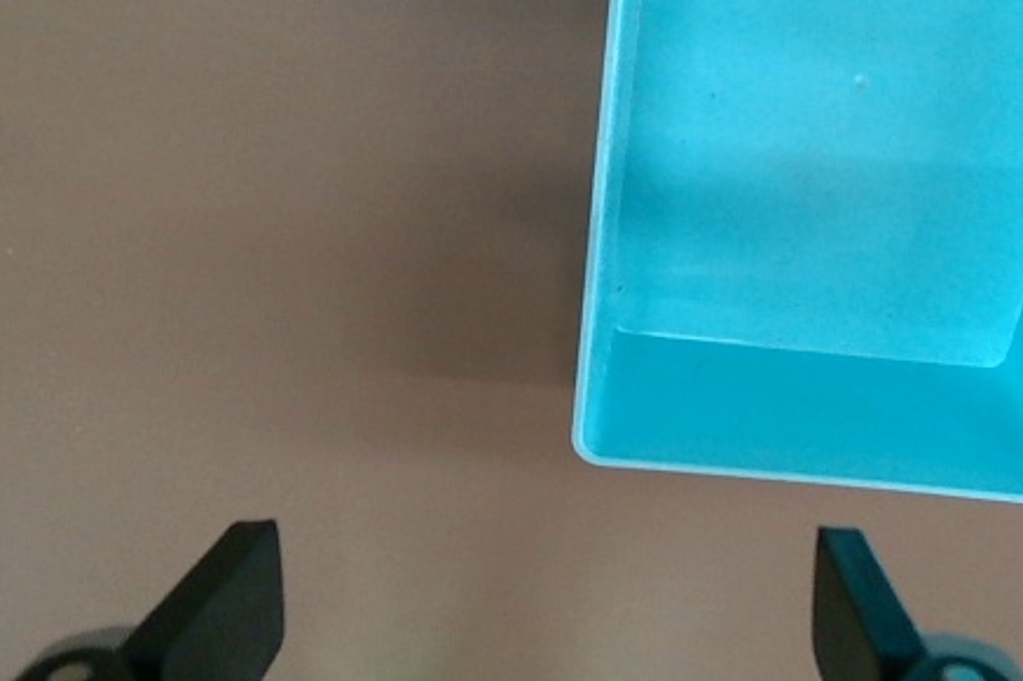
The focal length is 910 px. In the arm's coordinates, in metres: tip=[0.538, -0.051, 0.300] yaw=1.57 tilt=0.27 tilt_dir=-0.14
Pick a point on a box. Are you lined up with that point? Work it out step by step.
Box: at (895, 99)
Spot straight below the gripper: (600, 187)
Offset right in the image ≈ 0.137 m
Offset up in the image ≈ 0.007 m
Image right, in the arm's axes = (cos(yaw), sin(yaw)) = (cos(1.57), sin(1.57)) = (0.001, 1.000)
Image up, in the arm's axes = (-sin(yaw), cos(yaw)) = (-1.000, 0.001)
Move = offset right × image right + offset up × image up = 0.137 × (0.001, 1.000) + 0.007 × (-1.000, 0.001) = (-0.007, 0.137) m
Goal = tip + move = (0.538, -0.051) + (-0.007, 0.137) = (0.531, 0.086) m
Length of the move = √((-0.007)² + 0.137²) = 0.137 m
Lined up (within 0.02 m)? 0.137 ≥ 0.02, so no
